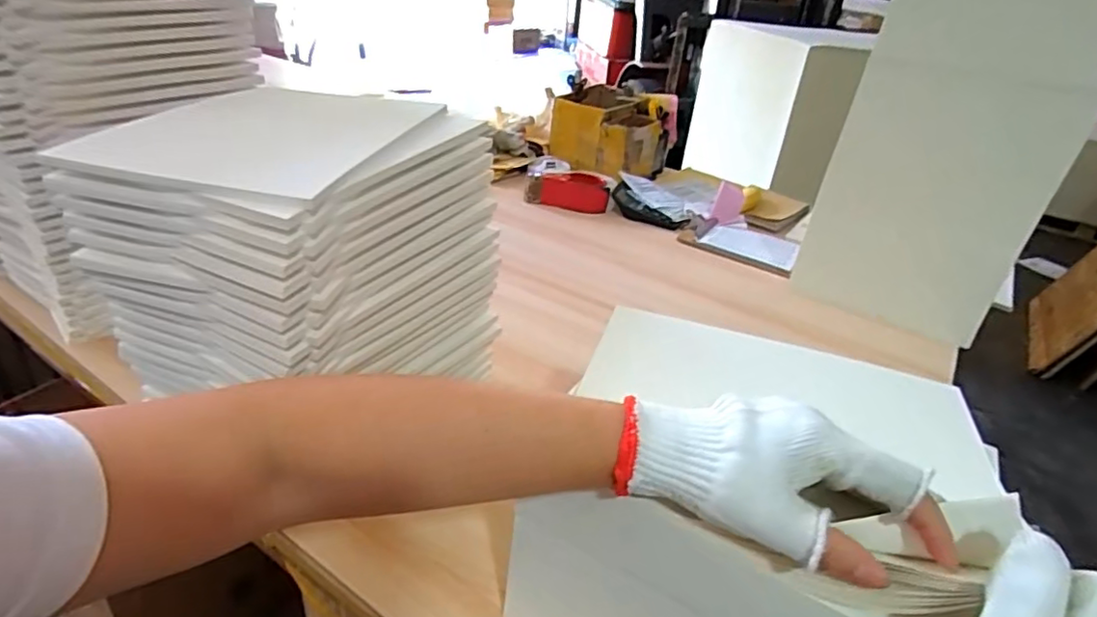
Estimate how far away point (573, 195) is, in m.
1.209
